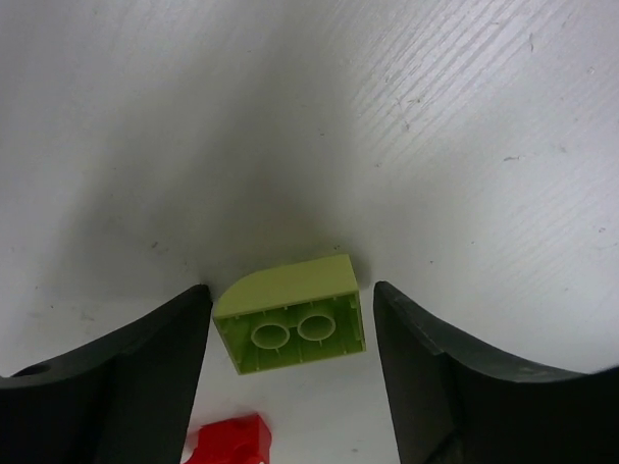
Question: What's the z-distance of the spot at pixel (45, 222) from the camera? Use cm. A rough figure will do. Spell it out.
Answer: Thirteen centimetres.

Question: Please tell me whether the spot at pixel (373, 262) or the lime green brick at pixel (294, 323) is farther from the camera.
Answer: The spot at pixel (373, 262).

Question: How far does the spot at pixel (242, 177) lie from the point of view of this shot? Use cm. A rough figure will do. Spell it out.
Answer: Thirteen centimetres.

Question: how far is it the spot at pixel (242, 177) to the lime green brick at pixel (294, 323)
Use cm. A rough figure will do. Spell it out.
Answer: Five centimetres.

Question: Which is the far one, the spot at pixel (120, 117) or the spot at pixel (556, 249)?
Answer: The spot at pixel (556, 249).

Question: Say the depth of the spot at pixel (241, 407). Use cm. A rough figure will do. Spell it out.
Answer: Nineteen centimetres.

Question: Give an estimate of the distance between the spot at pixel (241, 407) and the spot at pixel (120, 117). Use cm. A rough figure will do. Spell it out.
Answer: Fifteen centimetres.

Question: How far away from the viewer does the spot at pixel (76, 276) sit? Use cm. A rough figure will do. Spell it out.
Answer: Fourteen centimetres.

